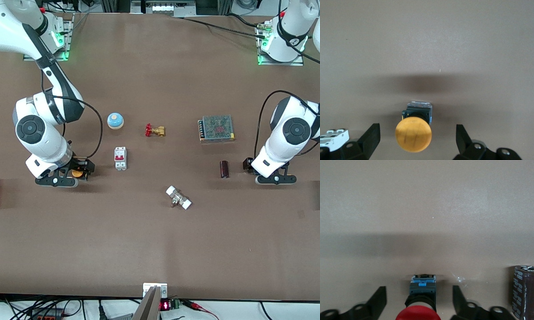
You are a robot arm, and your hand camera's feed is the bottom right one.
Range to point x=323, y=213? -> 176 mm
Range to the red button located at x=420, y=308? -> 109 mm
Range to point x=444, y=286? -> 183 mm
